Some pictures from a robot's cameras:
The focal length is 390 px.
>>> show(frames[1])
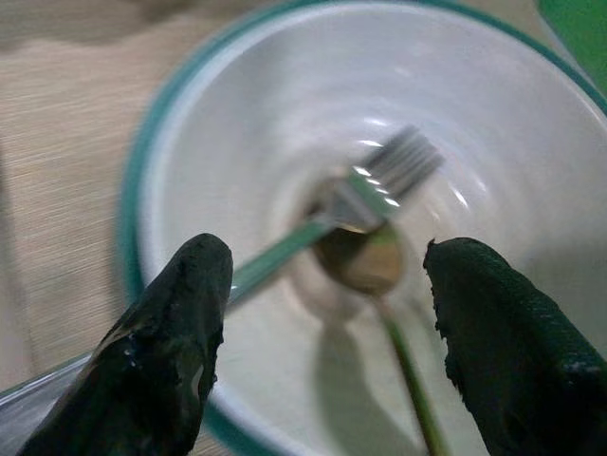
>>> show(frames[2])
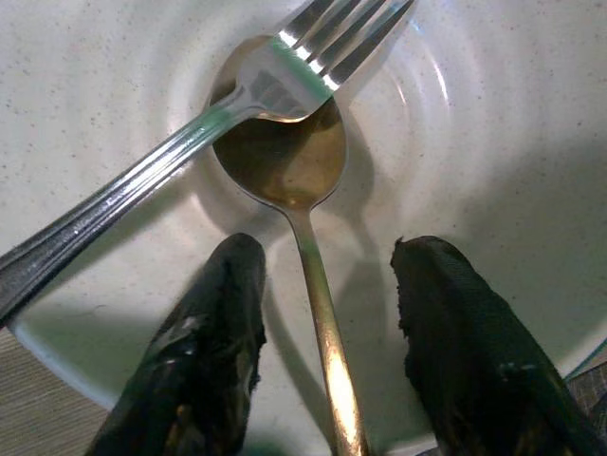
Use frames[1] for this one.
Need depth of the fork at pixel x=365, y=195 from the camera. 13.6 centimetres
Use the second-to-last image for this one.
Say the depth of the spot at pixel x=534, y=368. 6.1 centimetres
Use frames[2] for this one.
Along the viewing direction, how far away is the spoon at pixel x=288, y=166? 11.7 centimetres
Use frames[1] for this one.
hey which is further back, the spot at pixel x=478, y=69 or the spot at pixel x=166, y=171 the spot at pixel x=478, y=69
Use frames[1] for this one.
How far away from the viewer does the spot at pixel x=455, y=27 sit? 14.7 centimetres
